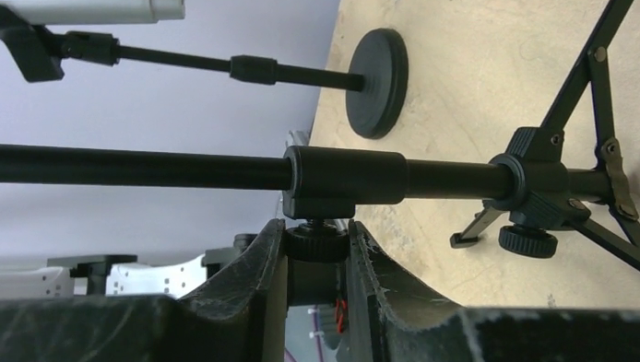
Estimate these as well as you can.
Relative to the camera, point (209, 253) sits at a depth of 41 cm.
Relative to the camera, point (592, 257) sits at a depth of 19 cm.
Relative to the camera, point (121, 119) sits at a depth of 61 cm.
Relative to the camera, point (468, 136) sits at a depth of 28 cm.
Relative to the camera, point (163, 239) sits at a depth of 76 cm.
